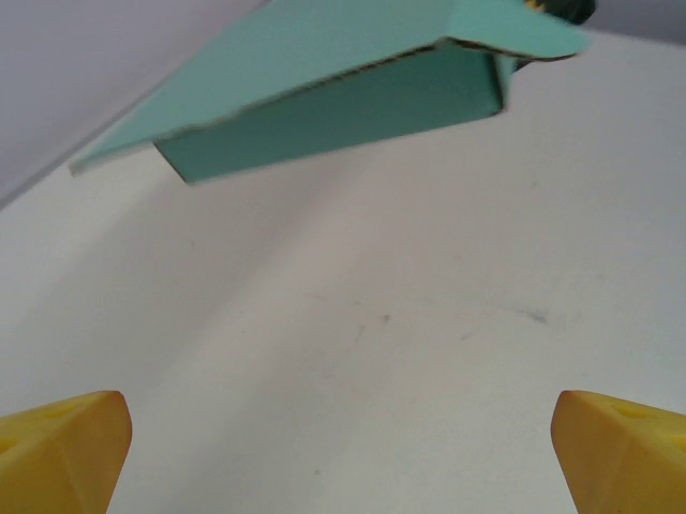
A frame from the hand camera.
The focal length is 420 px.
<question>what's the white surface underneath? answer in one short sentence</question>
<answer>The white surface is under the teal cardboard piece.</answer>
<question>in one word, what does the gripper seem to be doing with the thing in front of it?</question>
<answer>reaching</answer>
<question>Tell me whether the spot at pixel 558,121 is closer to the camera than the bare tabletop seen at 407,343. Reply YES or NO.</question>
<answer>NO.</answer>
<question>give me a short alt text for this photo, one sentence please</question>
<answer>A gripper's view of a teal cardboard piece above a scuffed white surface.</answer>
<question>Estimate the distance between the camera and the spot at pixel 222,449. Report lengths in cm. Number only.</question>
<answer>30.3</answer>
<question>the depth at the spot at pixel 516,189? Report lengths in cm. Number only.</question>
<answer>41.4</answer>
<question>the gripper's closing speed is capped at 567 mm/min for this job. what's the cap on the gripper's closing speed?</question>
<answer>567 mm/min</answer>
